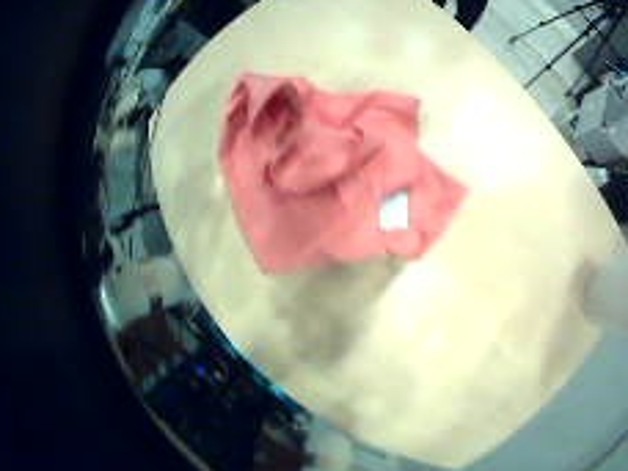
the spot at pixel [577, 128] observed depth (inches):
13.5
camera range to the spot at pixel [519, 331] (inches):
9.2
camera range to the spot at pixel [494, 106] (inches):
8.3
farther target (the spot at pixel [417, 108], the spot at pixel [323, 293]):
spot at pixel [323, 293]
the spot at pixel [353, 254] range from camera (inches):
10.9
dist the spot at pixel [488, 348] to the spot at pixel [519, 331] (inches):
2.6
